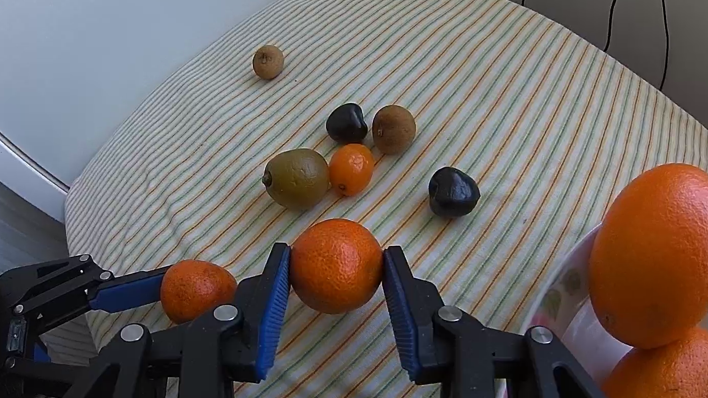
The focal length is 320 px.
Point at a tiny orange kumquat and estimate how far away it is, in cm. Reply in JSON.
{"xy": [352, 168], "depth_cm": 16.3}
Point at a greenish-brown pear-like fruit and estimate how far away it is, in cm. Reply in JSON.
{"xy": [297, 178], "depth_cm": 15.4}
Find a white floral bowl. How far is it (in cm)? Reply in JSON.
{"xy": [559, 291], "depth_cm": 9.4}
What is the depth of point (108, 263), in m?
0.18
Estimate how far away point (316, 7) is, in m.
0.29
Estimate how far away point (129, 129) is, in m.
0.27
